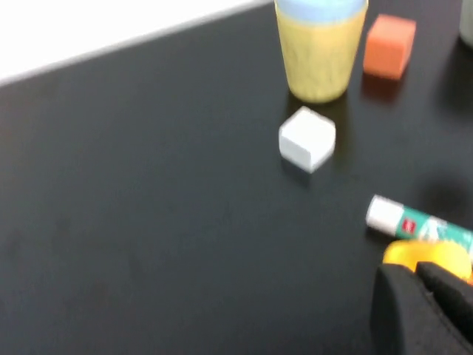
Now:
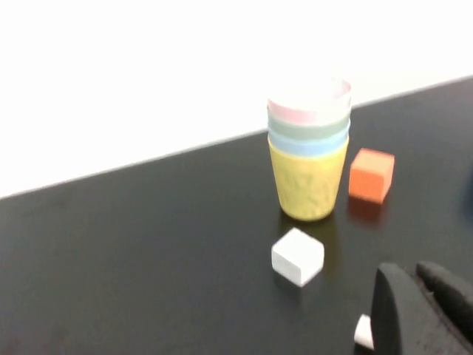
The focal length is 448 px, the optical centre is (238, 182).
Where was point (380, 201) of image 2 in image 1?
[398, 77]
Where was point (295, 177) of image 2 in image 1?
[305, 51]
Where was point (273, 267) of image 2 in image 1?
[281, 151]
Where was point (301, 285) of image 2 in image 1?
[311, 170]
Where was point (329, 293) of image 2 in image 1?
[340, 176]
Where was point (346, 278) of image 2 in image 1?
[359, 160]
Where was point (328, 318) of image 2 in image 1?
[339, 202]
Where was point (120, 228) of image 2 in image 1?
[116, 116]
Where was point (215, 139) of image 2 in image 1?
[213, 12]
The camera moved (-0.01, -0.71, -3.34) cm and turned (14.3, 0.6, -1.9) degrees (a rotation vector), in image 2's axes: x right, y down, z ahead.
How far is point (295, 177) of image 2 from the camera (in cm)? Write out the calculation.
Match in image 1: (305, 51)
Lens distortion: small
Without the rotation = (305, 51) rotated by (-14.3, -0.6, 1.9) degrees = (300, 169)
Parallax in y = 169 - 177 = -8 px, too small to triangulate
Depth by eye: about 45.7 cm
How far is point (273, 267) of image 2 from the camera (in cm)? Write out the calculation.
Match in image 1: (281, 151)
Lens distortion: small
Without the rotation = (281, 151) rotated by (-14.3, -0.6, 1.9) degrees = (276, 265)
Parallax in x = 276 - 273 = 3 px, too small to triangulate
Depth by eye: about 44.0 cm
